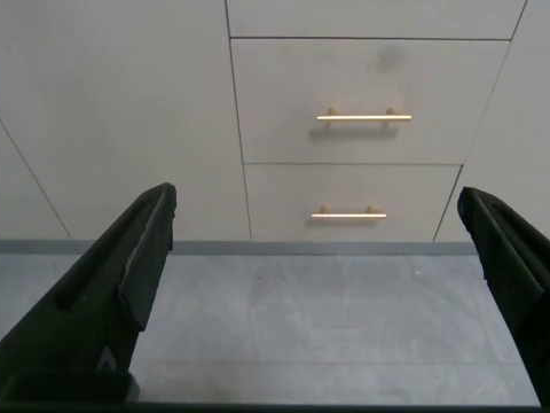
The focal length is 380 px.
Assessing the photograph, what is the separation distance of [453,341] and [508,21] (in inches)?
22.51

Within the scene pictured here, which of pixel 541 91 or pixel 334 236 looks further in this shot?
pixel 334 236

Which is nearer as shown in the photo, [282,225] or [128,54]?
[128,54]

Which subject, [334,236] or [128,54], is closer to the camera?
[128,54]

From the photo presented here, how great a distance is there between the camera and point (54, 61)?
0.55 meters

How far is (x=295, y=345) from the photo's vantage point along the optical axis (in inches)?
28.98

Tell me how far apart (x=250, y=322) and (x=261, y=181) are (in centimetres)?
28.9

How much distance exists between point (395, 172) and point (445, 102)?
153mm

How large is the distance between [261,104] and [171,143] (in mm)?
175

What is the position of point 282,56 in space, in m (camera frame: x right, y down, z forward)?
(0.011, -0.216, 0.540)

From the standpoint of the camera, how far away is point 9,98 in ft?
1.96

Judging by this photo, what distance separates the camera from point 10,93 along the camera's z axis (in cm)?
59.0

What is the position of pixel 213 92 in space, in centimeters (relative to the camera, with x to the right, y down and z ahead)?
(-9.4, -17.6, 58.3)

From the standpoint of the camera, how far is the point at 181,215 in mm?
780

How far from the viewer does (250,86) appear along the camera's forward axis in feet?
1.89

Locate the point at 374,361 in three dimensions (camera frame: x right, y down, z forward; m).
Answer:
(0.190, 0.297, 0.710)

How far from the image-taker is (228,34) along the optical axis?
52.1 cm

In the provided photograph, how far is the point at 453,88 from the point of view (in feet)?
1.88

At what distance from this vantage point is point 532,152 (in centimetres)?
66.0

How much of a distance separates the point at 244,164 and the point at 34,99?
13.43 inches

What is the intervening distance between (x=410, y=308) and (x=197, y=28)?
25.64 inches
